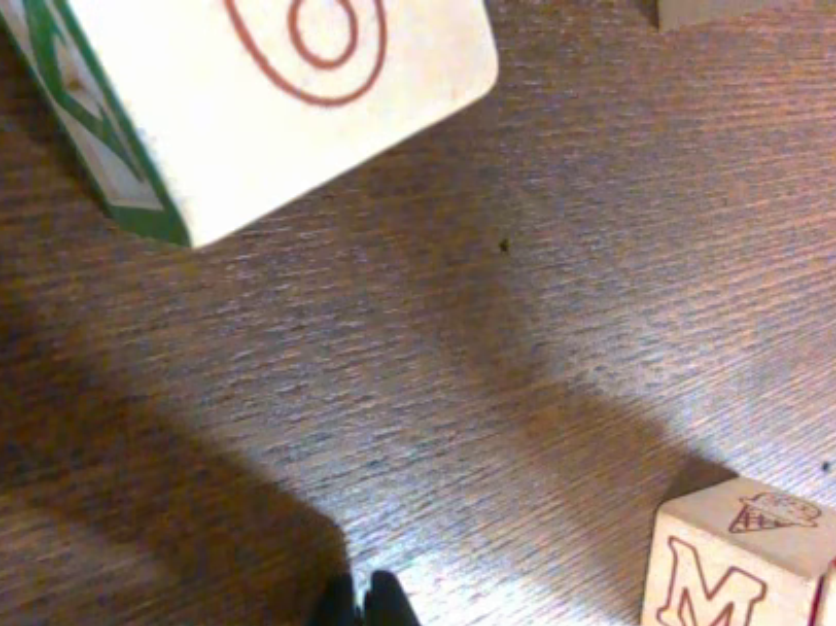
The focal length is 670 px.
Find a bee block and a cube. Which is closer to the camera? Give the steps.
Bee block: pixel (748, 544), depth ~ 11.6 cm
Cube: pixel (227, 99), depth ~ 4.6 cm
Compare the depths: 4.6 < 11.6
Closer: cube
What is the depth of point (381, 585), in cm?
8.8
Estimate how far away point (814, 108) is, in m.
0.130
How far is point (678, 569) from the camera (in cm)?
12.9
